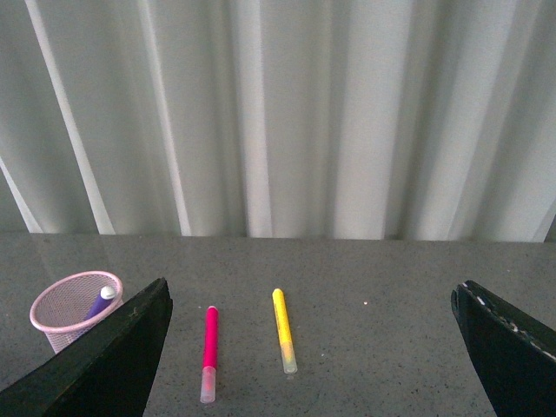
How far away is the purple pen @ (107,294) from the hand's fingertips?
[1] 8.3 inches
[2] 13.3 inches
2
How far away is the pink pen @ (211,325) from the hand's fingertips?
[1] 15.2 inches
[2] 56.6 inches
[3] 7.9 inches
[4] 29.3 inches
1
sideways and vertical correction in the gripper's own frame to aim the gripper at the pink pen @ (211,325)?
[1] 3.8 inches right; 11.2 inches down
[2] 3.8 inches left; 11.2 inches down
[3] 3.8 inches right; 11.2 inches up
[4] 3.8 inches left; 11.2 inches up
2
